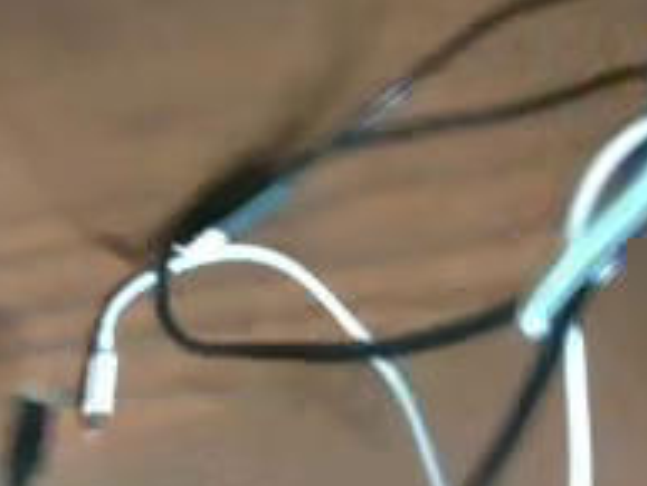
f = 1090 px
Prompt: Estimate the camera's range to the point at (105, 316). Round it.
Response: 34 centimeters.

Prompt: Estimate depth: the point at (31, 48). Round it.
Response: 34 centimeters.

Prompt: Camera-to-point at (527, 450) range? Round it.
Response: 41 centimeters.

Prompt: Between the point at (501, 62) and the point at (417, 108), how far is it? Round it.
Response: 5 centimeters.

Prompt: Give an estimate of the distance between the point at (172, 383) and the point at (68, 434). Round it.
Response: 4 centimeters.

Prompt: Range to the point at (501, 62)? Round it.
Response: 43 centimeters.

Prompt: Not the pixel distance, the real one: how far is the point at (105, 316) from the point at (527, 450)? Round it.
Response: 17 centimeters.

